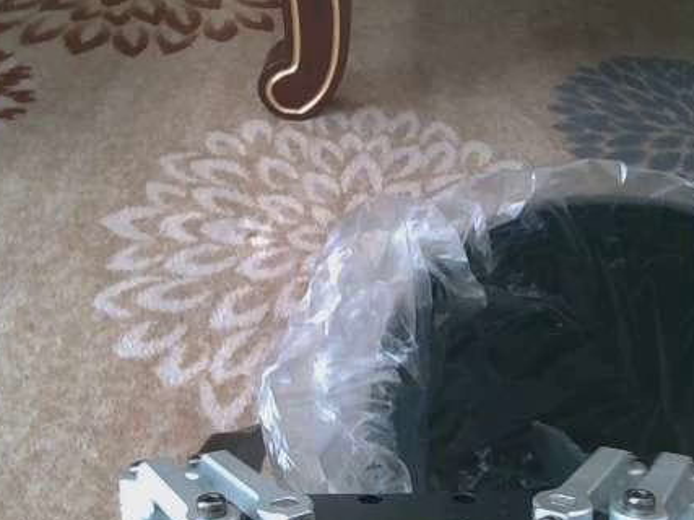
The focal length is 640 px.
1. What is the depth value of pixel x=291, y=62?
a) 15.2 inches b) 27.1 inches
b)
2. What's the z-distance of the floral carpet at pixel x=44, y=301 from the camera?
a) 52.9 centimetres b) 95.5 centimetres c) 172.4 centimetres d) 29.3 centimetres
a)
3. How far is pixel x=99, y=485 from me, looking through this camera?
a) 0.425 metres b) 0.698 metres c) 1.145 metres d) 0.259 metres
a)
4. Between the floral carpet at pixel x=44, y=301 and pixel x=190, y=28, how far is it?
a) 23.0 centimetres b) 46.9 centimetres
b)
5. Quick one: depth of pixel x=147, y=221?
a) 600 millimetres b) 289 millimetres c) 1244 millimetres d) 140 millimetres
a)
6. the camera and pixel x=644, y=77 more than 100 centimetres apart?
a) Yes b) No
b)
